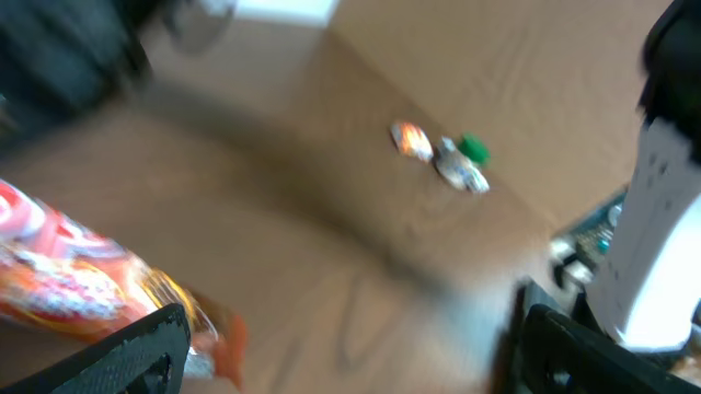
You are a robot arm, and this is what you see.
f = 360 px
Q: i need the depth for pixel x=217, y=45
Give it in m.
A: 0.580
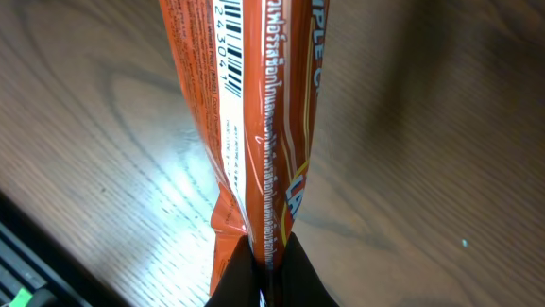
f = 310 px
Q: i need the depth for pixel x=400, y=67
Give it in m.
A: 0.241
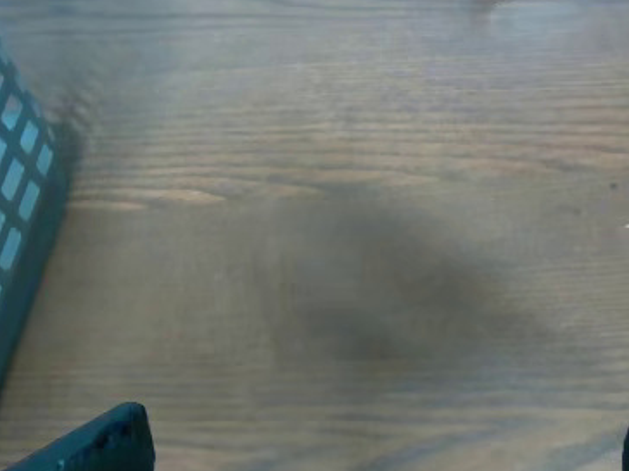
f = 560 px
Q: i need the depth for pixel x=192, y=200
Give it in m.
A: 0.434
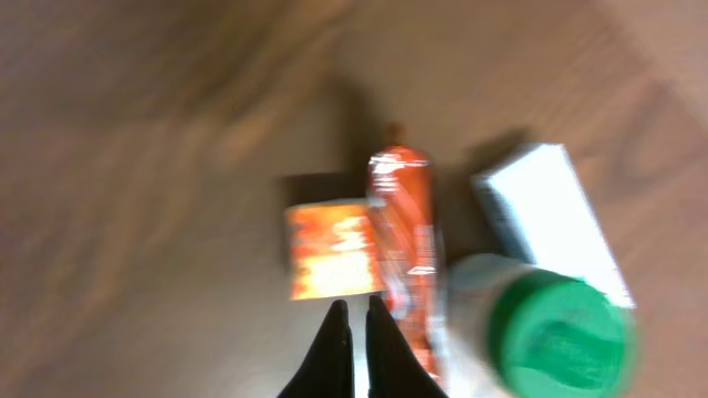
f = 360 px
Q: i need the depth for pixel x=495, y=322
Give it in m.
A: 0.175
